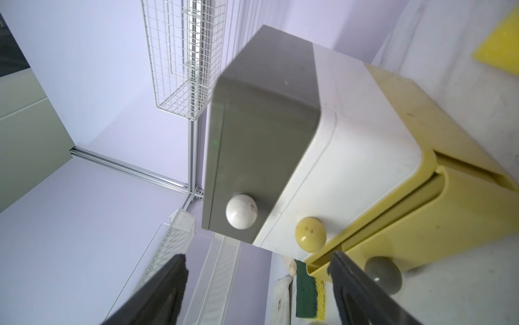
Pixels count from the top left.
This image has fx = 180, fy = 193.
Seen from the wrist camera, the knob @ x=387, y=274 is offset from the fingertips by 111 mm to the right.
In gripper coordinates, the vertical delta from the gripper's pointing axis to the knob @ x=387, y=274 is 64 mm down.
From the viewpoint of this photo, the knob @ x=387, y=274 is 155 mm away.
